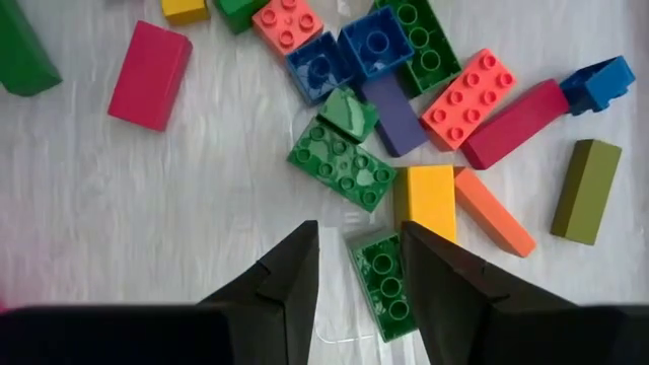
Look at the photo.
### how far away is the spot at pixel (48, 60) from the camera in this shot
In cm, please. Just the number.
20

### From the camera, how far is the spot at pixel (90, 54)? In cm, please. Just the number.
21

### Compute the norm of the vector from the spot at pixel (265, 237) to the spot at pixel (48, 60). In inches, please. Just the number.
7

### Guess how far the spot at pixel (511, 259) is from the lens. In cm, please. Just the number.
24

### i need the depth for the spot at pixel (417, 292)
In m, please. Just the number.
0.09

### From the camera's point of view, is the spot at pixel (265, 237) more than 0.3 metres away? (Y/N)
N

